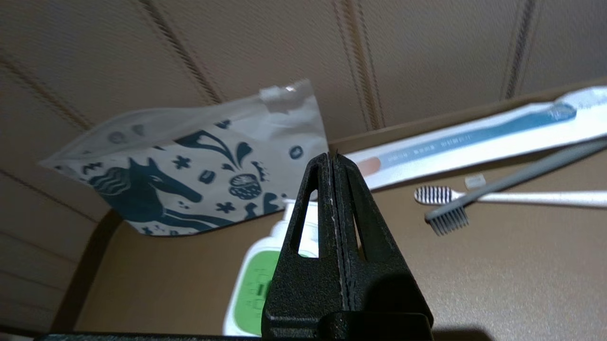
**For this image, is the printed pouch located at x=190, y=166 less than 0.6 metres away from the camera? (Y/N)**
Y

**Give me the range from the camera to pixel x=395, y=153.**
approx. 0.246 metres

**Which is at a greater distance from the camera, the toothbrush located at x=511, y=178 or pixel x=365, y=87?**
pixel x=365, y=87

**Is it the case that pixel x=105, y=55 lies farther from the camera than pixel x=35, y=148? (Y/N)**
N

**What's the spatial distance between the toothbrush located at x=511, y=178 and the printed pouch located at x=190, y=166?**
approx. 0.225 metres

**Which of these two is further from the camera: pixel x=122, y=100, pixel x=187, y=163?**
pixel x=122, y=100

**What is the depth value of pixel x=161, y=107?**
approx. 0.275 metres

